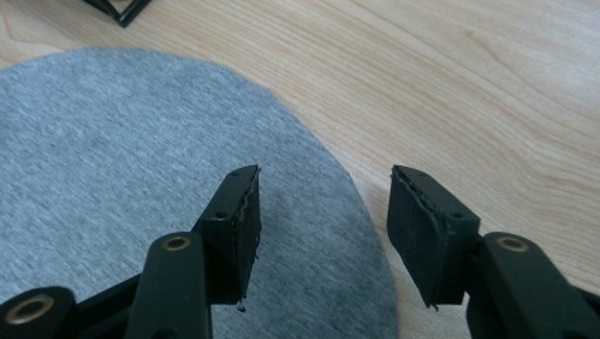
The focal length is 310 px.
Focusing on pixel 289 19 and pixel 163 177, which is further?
pixel 289 19

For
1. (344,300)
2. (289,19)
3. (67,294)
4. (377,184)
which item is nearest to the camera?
(67,294)

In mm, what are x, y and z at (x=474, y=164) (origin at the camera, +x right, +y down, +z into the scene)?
(70, -2, 122)

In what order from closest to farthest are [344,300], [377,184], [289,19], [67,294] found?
[67,294]
[344,300]
[377,184]
[289,19]

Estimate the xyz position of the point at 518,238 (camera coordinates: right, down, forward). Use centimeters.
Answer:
(4.7, 1.5, 6.6)

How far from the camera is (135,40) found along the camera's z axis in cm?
14.6

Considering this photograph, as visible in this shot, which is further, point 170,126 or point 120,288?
point 170,126

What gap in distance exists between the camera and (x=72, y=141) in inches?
5.01

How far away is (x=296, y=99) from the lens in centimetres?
13.3

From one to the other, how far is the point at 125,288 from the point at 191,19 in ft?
0.427

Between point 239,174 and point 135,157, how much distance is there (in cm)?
6.1

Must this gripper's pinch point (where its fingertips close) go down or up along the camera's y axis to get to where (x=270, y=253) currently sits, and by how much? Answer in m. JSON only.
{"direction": "down", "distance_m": 0.019}

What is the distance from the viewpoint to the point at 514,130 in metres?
0.125

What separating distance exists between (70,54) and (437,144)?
16.5 cm

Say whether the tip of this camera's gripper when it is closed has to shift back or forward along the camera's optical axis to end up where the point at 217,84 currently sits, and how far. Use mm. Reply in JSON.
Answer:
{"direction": "forward", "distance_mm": 18}

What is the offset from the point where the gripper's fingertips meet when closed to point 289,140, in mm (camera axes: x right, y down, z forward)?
(-13, -18, 8)

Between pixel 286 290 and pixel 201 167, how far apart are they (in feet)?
0.198

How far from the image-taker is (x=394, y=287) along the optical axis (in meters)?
0.108

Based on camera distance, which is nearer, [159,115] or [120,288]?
[120,288]

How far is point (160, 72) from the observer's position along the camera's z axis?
0.439 feet

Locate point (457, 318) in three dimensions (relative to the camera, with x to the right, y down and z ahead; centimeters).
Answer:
(5.6, 5.3, 10.7)

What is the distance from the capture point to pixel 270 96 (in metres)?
0.127

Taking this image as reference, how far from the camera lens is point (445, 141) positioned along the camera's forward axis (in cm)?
12.5

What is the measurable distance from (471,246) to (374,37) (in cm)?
10.6

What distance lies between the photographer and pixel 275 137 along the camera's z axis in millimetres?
121

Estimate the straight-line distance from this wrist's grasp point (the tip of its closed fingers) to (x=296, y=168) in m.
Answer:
0.013

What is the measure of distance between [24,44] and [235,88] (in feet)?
0.365
